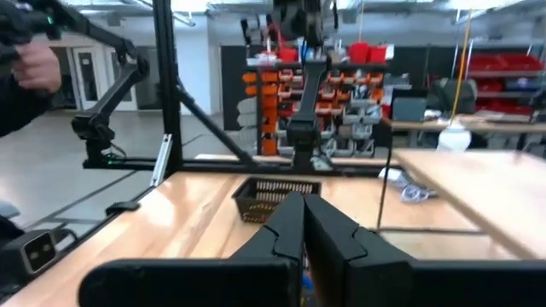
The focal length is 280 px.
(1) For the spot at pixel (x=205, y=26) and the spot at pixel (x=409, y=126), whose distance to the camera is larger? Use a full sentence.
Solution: Of the spot at pixel (x=205, y=26) and the spot at pixel (x=409, y=126), the camera is farther from the spot at pixel (x=205, y=26).
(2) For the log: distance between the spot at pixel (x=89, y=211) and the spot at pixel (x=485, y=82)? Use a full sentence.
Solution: The spot at pixel (x=485, y=82) lies at a distance from the spot at pixel (x=89, y=211) of about 15 feet.
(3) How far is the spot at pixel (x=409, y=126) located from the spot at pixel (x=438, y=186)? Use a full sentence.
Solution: The Euclidean distance from the spot at pixel (x=409, y=126) to the spot at pixel (x=438, y=186) measures 7 feet.
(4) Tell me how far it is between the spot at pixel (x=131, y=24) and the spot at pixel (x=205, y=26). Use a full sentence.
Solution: Between the spot at pixel (x=131, y=24) and the spot at pixel (x=205, y=26), the distance is 4 feet.
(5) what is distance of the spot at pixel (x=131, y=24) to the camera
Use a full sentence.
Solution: The photo places the spot at pixel (x=131, y=24) at a depth of 14 feet.
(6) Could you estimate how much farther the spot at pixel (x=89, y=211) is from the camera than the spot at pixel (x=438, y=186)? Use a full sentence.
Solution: The offset in depth of the spot at pixel (x=89, y=211) relative to the spot at pixel (x=438, y=186) is 7 feet.
